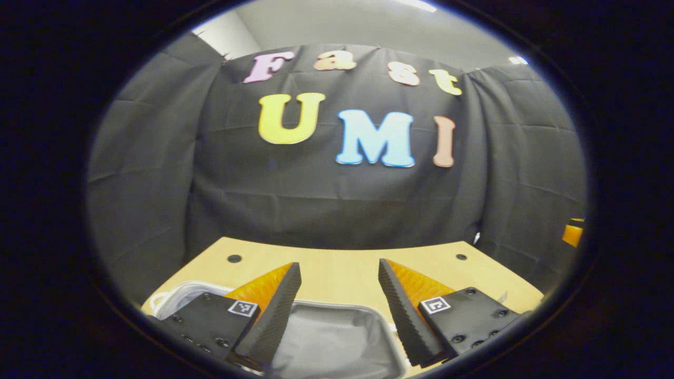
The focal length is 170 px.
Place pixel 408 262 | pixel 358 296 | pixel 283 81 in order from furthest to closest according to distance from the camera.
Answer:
1. pixel 283 81
2. pixel 408 262
3. pixel 358 296

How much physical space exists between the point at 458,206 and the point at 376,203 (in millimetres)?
585

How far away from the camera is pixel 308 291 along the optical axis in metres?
0.38

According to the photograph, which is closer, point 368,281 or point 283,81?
point 368,281

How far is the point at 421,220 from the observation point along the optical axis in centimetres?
89.3

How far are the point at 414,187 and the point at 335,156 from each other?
0.48 metres

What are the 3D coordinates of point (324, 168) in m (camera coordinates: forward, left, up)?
(0.850, 0.065, 0.144)

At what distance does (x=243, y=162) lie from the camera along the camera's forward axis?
826 millimetres

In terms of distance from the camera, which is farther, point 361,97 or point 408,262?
point 361,97

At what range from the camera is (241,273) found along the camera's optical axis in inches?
16.07

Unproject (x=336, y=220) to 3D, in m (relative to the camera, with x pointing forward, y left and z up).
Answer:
(0.872, 0.001, -0.163)

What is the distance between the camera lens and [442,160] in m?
0.85

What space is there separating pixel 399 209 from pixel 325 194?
0.42 metres

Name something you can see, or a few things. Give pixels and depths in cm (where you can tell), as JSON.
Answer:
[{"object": "tabletop", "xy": [342, 263], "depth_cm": 54.3}, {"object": "open suitcase", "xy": [337, 342]}]

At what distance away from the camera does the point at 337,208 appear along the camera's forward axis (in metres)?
0.87

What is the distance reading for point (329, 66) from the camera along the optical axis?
2.547 ft

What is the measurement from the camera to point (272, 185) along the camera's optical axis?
33.34 inches

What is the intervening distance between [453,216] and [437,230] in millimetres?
155
